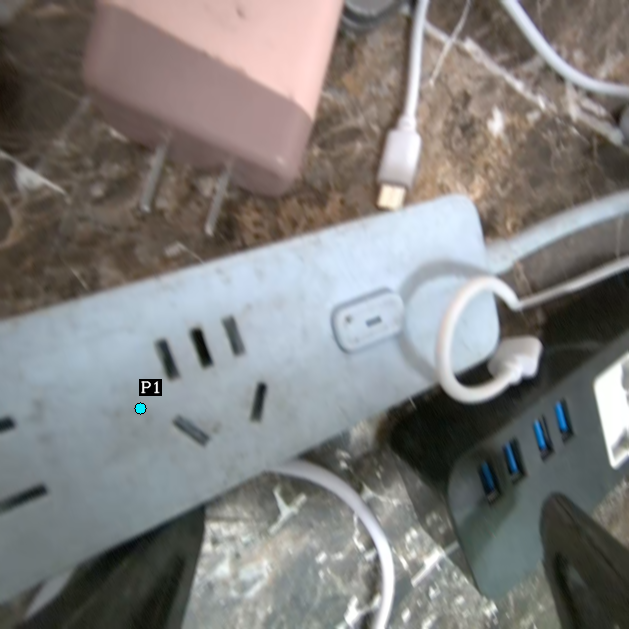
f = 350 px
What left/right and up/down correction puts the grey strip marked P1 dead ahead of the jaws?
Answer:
4.3 centimetres to the left, then 4.3 centimetres up
